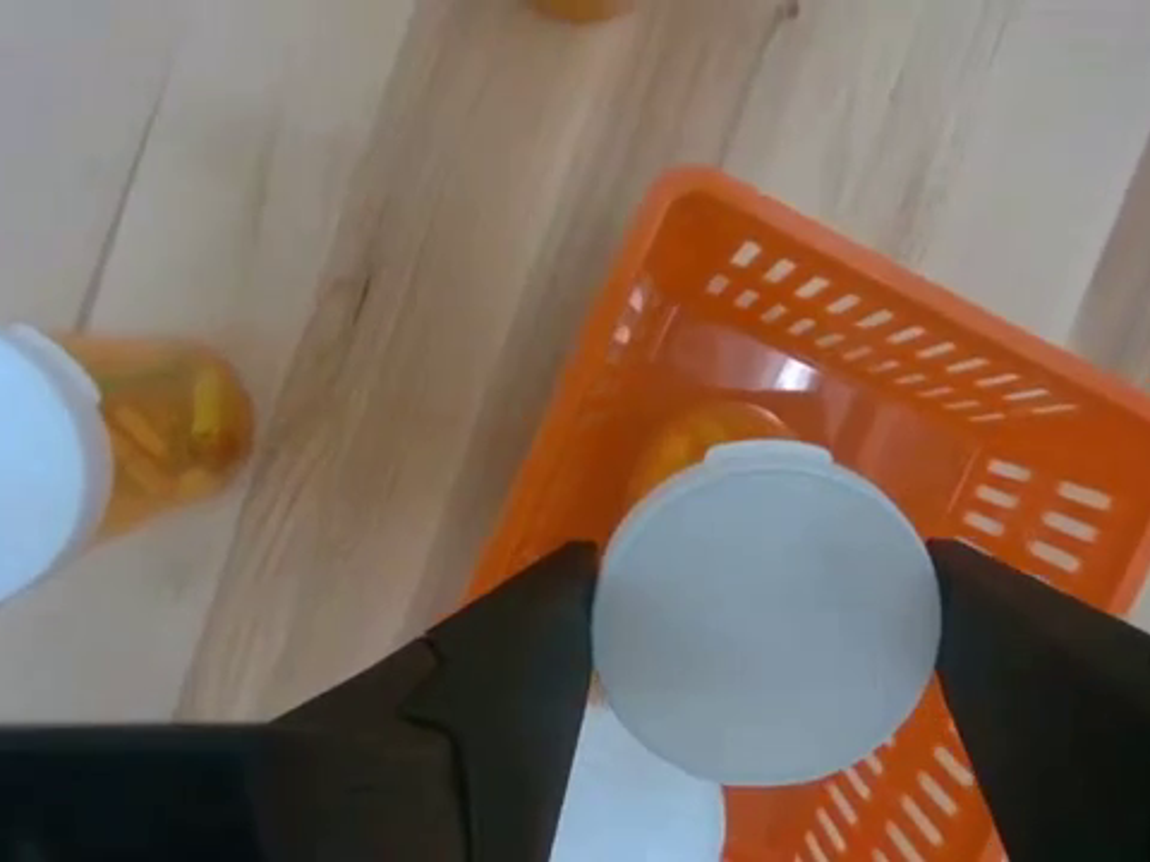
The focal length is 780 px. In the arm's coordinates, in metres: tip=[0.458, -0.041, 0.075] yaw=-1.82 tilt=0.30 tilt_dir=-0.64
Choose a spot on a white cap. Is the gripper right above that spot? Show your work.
White cap: at (763, 616)
Where the gripper would land: (759, 567)
Offset right in the image ≈ -0.001 m
Offset up in the image ≈ -0.003 m
Image right, in the arm's axes = (cos(yaw), sin(yaw)) = (cos(-1.82), sin(-1.82)) = (-0.247, -0.969)
Image up, in the arm's axes = (-sin(yaw), cos(yaw)) = (0.969, -0.247)
Move = offset right * image right + offset up * image up = -0.001 * (-0.247, -0.969) + (-0.003) * (0.969, -0.247) = (-0.003, 0.002) m
Goal = tip + move = (0.458, -0.041) + (-0.003, 0.002) = (0.455, -0.039) m
Distance to move = sqrt((-0.003)^2 + 0.002^2) = 0.004 m
Lined up (within 0.02 m)? 0.004 < 0.02, so yes
